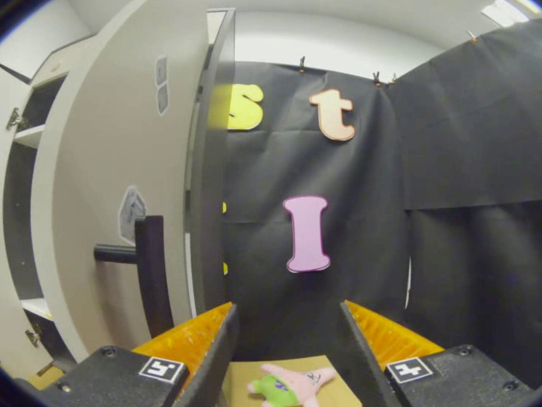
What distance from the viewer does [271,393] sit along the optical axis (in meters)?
0.425

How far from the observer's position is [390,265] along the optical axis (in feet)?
2.778

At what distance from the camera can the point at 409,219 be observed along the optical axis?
85.0 cm

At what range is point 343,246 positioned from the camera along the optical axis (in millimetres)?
852

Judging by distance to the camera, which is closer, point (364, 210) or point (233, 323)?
point (233, 323)

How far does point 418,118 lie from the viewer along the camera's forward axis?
2.526ft

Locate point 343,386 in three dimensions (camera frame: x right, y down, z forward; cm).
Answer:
(21.8, 64.6, 50.3)

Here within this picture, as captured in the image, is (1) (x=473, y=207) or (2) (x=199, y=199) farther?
(1) (x=473, y=207)

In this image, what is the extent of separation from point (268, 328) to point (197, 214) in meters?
0.723

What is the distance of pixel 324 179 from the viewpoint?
2.846 ft

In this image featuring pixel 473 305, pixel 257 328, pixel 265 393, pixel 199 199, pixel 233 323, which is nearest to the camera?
pixel 233 323

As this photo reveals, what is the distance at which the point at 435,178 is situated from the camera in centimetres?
71.6

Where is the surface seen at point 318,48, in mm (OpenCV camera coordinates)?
(227, -910, 962)

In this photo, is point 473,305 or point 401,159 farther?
point 401,159

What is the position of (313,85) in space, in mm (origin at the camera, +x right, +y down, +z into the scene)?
(180, -599, 934)

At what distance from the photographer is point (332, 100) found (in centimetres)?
90.9

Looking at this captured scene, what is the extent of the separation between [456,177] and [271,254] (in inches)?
28.72

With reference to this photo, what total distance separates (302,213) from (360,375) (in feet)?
2.539

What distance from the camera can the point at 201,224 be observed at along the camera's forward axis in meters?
0.318

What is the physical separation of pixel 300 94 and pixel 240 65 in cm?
31.5

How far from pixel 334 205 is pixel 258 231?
29.7 centimetres

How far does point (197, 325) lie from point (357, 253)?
33.13 inches

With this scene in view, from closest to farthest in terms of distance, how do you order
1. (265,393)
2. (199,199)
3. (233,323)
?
(233,323)
(199,199)
(265,393)
